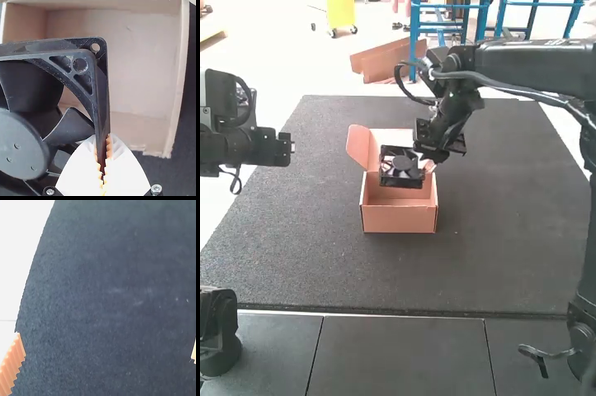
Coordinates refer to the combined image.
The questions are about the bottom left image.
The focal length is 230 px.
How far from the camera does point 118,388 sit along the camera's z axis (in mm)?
303

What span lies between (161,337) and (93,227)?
0.305 meters

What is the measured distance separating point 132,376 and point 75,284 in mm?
196

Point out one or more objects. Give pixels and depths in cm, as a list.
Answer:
- mat (124, 289): 40.0 cm

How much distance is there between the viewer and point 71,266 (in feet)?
1.455

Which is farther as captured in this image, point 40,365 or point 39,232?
point 39,232

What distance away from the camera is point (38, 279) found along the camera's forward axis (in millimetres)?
433

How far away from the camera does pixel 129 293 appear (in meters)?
0.394

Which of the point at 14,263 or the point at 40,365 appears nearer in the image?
the point at 40,365

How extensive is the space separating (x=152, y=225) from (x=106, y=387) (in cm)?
37.9

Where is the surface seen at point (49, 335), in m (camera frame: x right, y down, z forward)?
(-0.081, 0.062, 0.362)

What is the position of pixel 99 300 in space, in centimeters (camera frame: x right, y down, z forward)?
(0.2, 0.5, 39.2)

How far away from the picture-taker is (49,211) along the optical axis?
22.97 inches

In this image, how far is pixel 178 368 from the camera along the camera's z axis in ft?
1.011

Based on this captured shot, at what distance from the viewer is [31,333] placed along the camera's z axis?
36.7 centimetres

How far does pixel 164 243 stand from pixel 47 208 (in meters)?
0.353

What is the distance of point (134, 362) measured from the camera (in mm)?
323

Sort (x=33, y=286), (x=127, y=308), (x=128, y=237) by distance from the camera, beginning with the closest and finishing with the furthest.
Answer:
(x=127, y=308) < (x=33, y=286) < (x=128, y=237)
